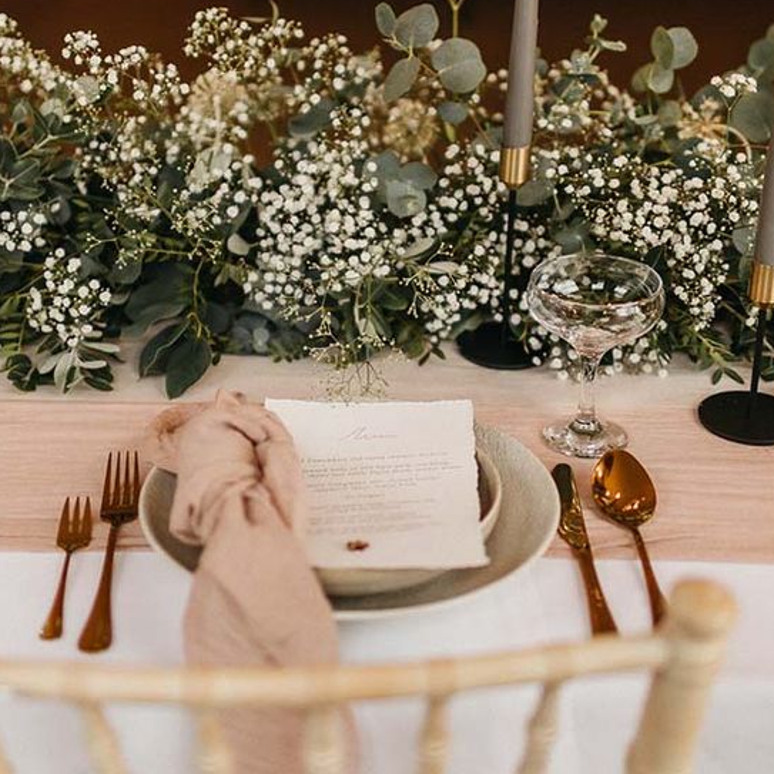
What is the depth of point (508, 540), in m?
1.094
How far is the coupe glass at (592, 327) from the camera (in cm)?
129.9
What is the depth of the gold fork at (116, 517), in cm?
114.5
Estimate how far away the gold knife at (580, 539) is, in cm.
113.4
